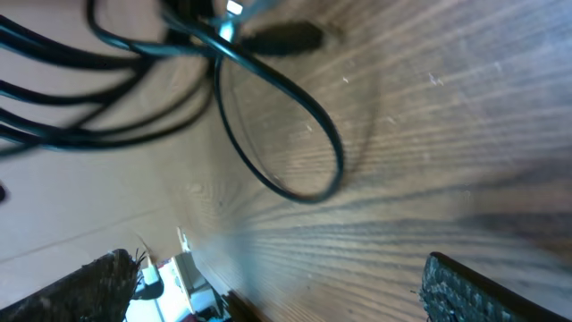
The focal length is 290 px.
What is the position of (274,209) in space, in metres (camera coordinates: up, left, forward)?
(-0.043, 0.007, 0.251)

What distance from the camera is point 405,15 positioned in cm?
10.4

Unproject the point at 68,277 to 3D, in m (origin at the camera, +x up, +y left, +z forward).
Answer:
(-0.030, 0.054, 0.072)

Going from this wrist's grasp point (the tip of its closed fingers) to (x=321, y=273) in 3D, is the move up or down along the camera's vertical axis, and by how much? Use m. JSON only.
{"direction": "down", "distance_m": 0.049}

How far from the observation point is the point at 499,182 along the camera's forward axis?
9.4 cm

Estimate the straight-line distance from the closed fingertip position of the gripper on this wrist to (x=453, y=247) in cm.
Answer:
7.1

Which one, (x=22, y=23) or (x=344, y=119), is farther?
(x=22, y=23)

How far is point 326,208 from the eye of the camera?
183mm

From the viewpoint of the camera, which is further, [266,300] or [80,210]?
[80,210]

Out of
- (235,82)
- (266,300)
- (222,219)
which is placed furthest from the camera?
(222,219)

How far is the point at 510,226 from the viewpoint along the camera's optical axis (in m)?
0.095

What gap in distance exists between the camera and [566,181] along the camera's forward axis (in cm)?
8.0

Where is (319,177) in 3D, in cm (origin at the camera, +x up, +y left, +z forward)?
(-1.1, -2.2, 18.0)

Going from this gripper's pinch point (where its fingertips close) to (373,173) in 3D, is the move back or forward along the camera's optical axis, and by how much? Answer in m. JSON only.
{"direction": "forward", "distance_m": 0.046}

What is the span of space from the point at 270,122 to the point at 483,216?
14.4cm

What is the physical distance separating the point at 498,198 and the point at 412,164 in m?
0.032

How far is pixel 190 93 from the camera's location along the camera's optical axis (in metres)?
0.364

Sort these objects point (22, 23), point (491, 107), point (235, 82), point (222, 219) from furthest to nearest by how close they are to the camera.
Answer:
point (22, 23) → point (222, 219) → point (235, 82) → point (491, 107)

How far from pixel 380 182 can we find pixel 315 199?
5.9 centimetres

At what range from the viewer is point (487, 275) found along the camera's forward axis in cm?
10.7

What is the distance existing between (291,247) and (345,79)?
0.509 feet

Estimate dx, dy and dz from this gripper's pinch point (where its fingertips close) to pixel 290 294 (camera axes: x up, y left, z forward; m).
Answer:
(-0.096, -0.007, 0.184)

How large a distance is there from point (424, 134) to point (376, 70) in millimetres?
33

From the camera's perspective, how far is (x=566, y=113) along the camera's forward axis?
7.6 cm

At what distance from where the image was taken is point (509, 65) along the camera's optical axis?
83mm

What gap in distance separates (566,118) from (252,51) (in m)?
0.172

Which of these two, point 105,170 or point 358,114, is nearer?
point 358,114
